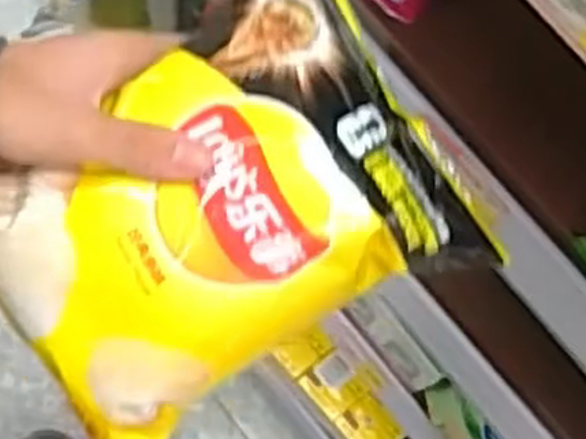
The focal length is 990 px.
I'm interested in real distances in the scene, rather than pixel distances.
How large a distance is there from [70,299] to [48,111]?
0.258ft

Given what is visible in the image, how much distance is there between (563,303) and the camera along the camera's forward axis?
52.7 cm

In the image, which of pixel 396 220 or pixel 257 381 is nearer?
pixel 396 220

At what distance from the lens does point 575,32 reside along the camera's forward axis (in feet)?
1.206

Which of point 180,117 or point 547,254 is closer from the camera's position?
point 180,117

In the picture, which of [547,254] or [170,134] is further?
[547,254]

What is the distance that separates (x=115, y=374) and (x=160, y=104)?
0.372ft

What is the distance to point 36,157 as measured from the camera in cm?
40.3

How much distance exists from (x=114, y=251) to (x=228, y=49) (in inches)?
3.76

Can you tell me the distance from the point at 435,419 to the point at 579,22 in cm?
61.0

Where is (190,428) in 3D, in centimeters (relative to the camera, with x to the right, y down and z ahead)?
(-14.2, 29.1, 137.3)

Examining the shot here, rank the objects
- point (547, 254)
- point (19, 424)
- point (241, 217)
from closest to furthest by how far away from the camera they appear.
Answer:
point (241, 217)
point (547, 254)
point (19, 424)

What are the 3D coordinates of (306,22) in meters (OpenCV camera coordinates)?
(0.006, -0.082, 0.407)

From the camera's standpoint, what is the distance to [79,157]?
40.0 cm

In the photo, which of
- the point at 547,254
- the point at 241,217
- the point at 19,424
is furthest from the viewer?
the point at 19,424

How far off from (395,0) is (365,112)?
0.166 m

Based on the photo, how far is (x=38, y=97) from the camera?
1.305ft

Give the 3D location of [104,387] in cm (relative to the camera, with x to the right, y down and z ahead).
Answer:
(-7.8, 7.0, 40.8)

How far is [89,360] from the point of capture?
409 mm

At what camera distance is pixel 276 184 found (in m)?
0.396

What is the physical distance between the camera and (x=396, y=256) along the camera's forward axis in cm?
41.1

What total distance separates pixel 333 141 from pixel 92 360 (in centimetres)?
13.5

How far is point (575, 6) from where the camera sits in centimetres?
36.3
